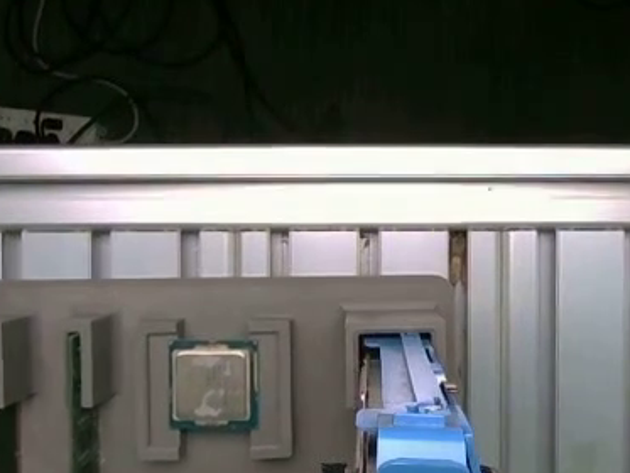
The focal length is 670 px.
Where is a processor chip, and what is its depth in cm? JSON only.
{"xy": [211, 384], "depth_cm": 27.7}
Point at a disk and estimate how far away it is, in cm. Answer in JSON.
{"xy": [407, 377], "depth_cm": 19.3}
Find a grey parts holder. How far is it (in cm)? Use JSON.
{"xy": [298, 309], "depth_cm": 29.0}
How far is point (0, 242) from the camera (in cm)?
29.5
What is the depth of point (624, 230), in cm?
30.2
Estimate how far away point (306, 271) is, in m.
0.297
